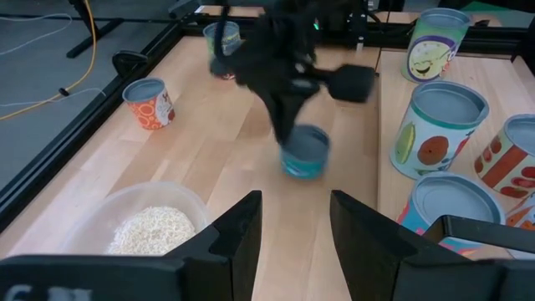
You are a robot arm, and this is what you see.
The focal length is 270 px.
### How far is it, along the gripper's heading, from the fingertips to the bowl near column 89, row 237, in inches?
5.6 in

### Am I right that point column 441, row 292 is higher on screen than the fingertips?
no

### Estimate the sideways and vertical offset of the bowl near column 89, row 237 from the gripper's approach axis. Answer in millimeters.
204 mm left and 129 mm down

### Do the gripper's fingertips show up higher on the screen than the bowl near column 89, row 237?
yes

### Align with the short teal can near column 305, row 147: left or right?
right

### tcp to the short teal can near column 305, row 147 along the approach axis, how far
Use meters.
0.224 m

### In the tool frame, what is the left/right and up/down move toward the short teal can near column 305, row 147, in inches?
1.3 in right and 2.1 in down

